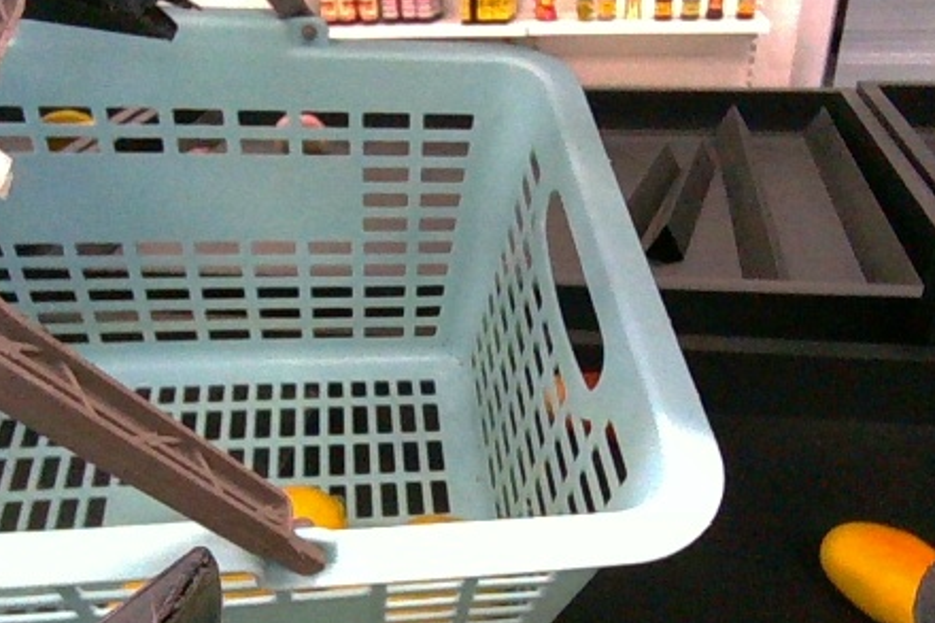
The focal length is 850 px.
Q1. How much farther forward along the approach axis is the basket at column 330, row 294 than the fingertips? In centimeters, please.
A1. 38.8 cm.

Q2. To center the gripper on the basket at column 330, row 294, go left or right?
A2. Left.

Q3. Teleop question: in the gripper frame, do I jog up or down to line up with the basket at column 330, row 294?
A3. Down.

